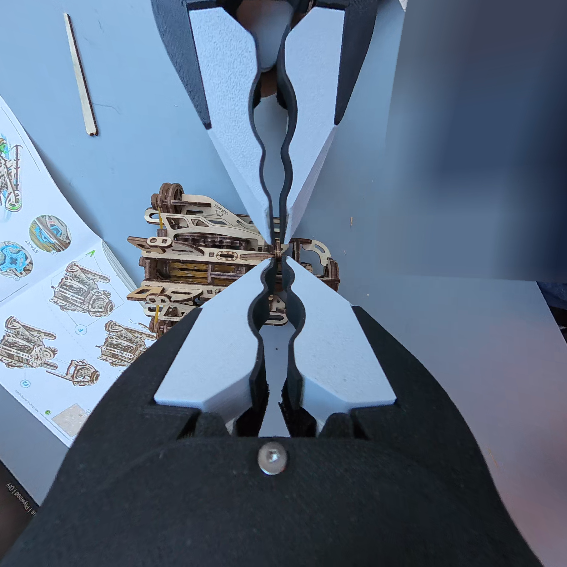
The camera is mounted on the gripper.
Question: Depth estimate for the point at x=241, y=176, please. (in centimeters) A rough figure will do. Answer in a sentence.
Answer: The estimated depth of the point at x=241, y=176 from the camera is 12 cm.

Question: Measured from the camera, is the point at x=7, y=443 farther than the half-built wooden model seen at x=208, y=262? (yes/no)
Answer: yes

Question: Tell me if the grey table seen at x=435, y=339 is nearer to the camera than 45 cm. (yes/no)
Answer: yes

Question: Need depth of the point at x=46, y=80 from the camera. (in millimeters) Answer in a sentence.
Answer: In this image, the depth of the point at x=46, y=80 is roughly 213 mm.

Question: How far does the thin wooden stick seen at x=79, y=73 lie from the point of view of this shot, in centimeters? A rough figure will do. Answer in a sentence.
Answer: From the viewpoint of this photo, the thin wooden stick seen at x=79, y=73 is 21 cm away.

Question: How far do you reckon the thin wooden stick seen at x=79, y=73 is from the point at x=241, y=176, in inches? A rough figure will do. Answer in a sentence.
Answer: Going straight from the thin wooden stick seen at x=79, y=73 to the point at x=241, y=176 covers 8 in.

